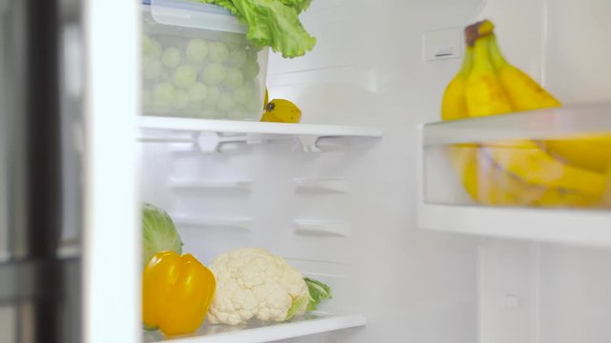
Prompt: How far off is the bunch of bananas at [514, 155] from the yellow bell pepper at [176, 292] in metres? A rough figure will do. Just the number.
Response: 0.4

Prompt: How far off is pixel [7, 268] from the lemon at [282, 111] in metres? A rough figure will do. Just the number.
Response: 0.7

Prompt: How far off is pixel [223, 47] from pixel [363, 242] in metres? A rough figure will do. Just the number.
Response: 0.3

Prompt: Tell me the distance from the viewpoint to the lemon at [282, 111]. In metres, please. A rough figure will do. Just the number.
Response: 1.6

